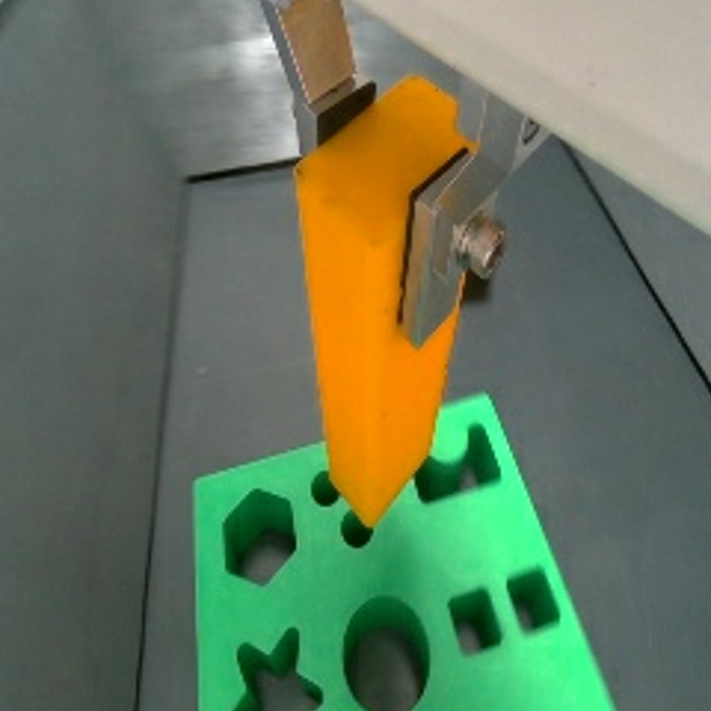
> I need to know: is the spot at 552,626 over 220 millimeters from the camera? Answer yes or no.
Yes.
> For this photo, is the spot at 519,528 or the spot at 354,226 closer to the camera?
The spot at 354,226.
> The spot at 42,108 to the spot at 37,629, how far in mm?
Approx. 370 millimeters.
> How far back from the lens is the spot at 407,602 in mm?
Approx. 290 millimeters.
